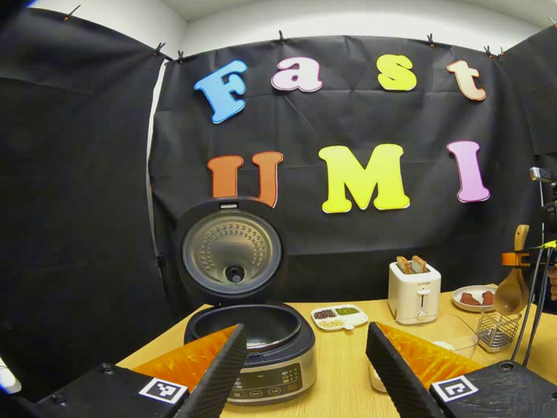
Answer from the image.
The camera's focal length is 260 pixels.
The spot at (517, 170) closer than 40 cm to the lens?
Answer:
No.
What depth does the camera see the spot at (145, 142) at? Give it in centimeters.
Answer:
About 99.8 cm from the camera.
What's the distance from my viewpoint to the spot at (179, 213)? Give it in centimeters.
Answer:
Estimated at 102.5 cm.
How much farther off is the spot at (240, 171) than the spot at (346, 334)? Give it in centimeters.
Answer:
Around 43.6 cm, I think.
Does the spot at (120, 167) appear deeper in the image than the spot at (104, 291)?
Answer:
Yes.
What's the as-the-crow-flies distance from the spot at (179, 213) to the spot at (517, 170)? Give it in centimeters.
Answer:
Best guess: 143.0 cm.
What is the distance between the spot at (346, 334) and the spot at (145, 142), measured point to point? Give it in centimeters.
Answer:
The distance is about 112.2 cm.
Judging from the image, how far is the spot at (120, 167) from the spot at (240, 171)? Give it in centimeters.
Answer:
Somewhere around 51.1 cm.
